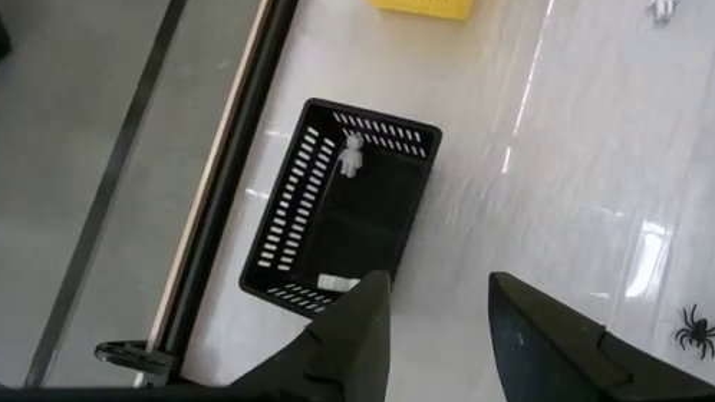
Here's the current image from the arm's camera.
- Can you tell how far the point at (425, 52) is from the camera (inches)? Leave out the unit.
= 16
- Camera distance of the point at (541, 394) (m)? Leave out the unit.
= 0.07
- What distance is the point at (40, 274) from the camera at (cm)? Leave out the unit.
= 169
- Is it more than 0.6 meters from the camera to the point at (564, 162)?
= Nope
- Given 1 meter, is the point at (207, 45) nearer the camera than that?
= Nope
